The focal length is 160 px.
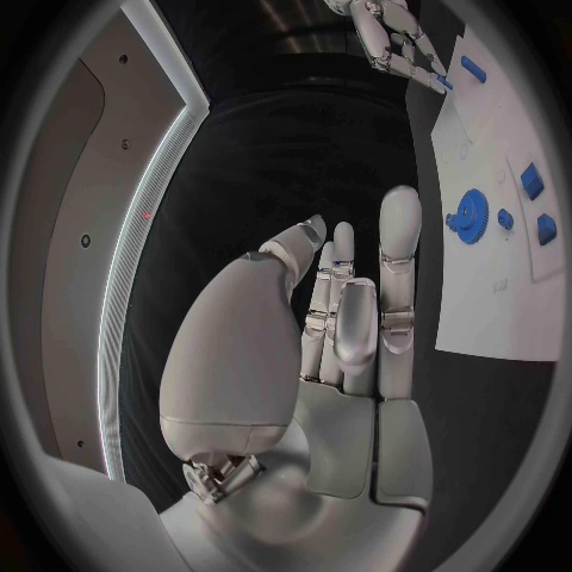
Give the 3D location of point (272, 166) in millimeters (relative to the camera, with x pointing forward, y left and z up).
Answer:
(706, 80, 472)

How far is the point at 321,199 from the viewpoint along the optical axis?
1.976 feet

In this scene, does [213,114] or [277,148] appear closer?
[277,148]

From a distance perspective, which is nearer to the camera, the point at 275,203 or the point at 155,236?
the point at 275,203

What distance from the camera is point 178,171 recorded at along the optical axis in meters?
1.043

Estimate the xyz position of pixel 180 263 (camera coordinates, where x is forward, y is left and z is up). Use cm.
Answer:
(84.1, 64.9, 11.1)

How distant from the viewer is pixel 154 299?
0.909 m

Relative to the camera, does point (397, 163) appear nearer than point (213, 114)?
Yes

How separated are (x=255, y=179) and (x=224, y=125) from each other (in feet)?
2.070

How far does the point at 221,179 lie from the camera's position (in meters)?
0.818

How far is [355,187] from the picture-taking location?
56.2 cm

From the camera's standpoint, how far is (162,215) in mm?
1015

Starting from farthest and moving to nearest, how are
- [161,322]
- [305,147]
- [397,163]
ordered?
[161,322] → [305,147] → [397,163]

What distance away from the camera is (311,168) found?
2.084ft

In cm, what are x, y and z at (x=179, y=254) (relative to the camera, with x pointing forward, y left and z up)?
(85.7, 67.4, 16.1)

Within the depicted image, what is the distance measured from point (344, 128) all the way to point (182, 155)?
4.350 feet

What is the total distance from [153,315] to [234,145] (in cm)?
106.1

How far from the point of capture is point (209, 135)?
0.962 meters

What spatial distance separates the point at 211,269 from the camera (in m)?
0.746

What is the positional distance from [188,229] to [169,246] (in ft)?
0.692

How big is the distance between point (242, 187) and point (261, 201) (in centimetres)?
15.5

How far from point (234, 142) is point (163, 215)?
721mm

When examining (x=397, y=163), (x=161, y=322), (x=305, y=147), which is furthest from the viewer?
(x=161, y=322)
